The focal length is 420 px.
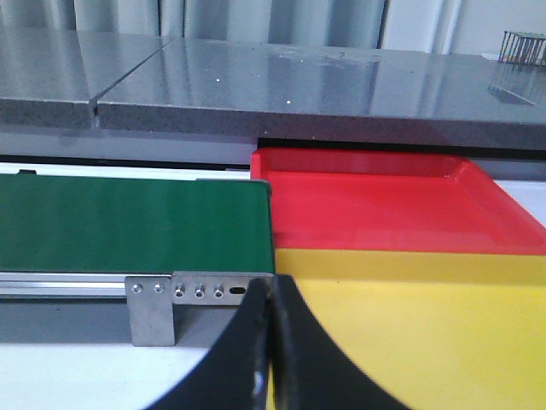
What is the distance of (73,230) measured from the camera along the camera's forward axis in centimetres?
34.8

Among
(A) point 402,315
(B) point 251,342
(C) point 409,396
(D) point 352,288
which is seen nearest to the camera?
(B) point 251,342

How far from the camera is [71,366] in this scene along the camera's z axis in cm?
31.7

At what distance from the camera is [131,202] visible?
15.48 inches

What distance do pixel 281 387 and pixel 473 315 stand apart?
1.169ft

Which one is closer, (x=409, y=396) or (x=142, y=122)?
(x=409, y=396)

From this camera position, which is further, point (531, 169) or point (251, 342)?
point (531, 169)

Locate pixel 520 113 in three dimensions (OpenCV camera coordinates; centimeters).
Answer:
(37.8, -12.3, 64.0)

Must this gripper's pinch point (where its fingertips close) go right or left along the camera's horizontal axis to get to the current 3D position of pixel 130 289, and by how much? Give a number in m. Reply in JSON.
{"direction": "left", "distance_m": 0.105}

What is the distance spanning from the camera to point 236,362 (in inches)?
2.94

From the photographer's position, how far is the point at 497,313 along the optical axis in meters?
0.39

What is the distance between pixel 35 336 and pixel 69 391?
0.07 metres

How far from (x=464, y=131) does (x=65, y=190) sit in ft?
1.69

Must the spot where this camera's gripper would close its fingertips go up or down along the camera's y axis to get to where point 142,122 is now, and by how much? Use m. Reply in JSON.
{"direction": "up", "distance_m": 0.132}

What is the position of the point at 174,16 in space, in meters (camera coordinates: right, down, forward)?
(-0.255, -0.473, 1.125)

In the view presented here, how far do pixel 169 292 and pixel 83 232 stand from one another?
0.310ft

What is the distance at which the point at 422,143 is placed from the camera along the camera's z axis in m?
0.60

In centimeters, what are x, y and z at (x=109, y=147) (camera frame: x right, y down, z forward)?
(-23.2, -6.9, 61.1)

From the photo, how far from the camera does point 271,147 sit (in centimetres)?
61.6

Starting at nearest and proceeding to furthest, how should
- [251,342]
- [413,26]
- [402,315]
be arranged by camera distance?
[251,342] → [402,315] → [413,26]

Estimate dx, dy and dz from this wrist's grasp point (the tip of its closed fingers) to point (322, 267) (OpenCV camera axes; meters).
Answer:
(0.049, 0.039, 0.296)

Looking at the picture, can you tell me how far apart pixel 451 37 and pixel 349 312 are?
1.02m

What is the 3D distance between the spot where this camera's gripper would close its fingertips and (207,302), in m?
0.21

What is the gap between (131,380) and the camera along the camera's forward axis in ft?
1.01

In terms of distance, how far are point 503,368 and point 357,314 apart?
11.8 cm

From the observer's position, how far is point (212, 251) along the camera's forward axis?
0.33 metres

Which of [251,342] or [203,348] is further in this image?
[203,348]
